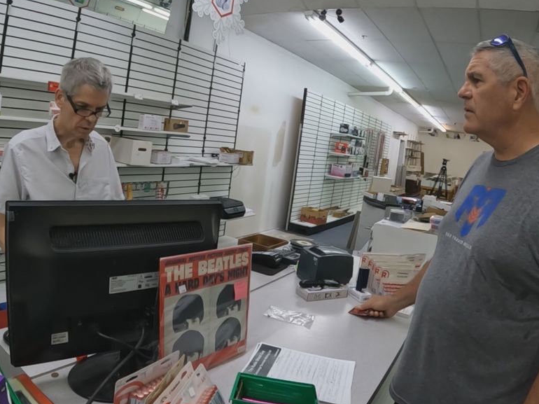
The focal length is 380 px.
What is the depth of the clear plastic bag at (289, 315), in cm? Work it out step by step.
Edge pixels: (266, 310), (313, 322)
Actual size ≈ 20.3 cm
Size in pixels = √((313 - 266)² + (322 - 310)²) = 49 px
Depth = focal length × actual size / size in pixels = 380 × 20.3 / 49 = 157.4 cm
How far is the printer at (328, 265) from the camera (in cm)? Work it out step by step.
Edge pixels: (297, 262), (353, 266)
Actual size ≈ 28.6 cm
Size in pixels = √((353 - 297)² + (266 - 262)²) = 56 px
Depth = focal length × actual size / size in pixels = 380 × 28.6 / 56 = 194.1 cm
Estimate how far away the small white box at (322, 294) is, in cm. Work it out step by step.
Edge pixels: (296, 293), (347, 293)
Actual size ≈ 24.6 cm
Size in pixels = 347 - 296 = 51 px
Depth = focal length × actual size / size in pixels = 380 × 24.6 / 51 = 183.3 cm
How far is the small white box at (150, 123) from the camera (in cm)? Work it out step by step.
Edge pixels: (138, 121), (163, 124)
Actual size ≈ 25.3 cm
Size in pixels = √((163 - 138)² + (124 - 121)²) = 25 px
Depth = focal length × actual size / size in pixels = 380 × 25.3 / 25 = 384.6 cm
